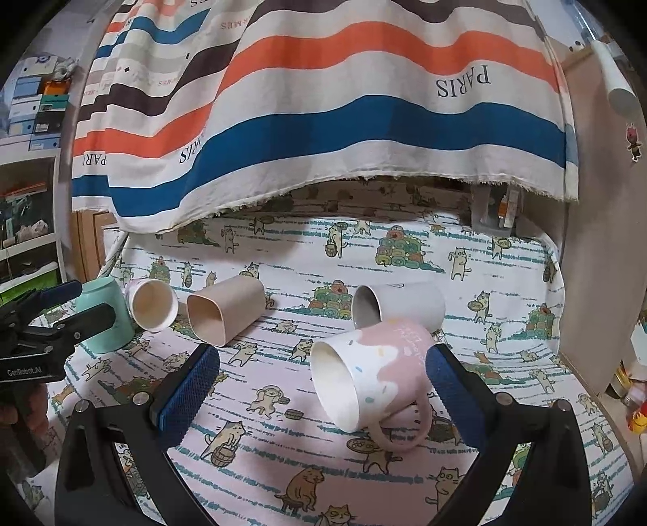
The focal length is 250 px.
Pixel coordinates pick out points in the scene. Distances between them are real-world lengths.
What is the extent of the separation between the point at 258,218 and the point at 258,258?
69 millimetres

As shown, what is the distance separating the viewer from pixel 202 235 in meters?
0.439

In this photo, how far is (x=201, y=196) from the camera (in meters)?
0.312

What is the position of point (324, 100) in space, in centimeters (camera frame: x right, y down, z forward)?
(0.1, -25.0, 29.6)

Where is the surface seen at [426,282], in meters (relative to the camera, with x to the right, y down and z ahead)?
(0.145, 0.013, 0.331)

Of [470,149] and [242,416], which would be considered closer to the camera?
[242,416]

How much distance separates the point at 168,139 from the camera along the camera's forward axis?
0.384m

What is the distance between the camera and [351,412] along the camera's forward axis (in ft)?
0.650

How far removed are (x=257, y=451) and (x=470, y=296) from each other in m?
0.356

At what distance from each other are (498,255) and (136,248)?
74.9 cm

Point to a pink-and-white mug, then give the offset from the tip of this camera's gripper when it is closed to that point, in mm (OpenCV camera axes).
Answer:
(376, 372), offset (35, 32, 29)

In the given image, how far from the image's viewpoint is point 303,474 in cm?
13.8

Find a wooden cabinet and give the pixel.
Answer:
(599, 243)

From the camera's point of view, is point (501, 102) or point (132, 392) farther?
point (501, 102)

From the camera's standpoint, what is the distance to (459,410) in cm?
6.9

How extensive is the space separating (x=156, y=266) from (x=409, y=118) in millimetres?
569

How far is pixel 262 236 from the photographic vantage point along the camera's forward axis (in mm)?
407

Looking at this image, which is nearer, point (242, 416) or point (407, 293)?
point (242, 416)

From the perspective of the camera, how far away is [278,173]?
0.301 meters
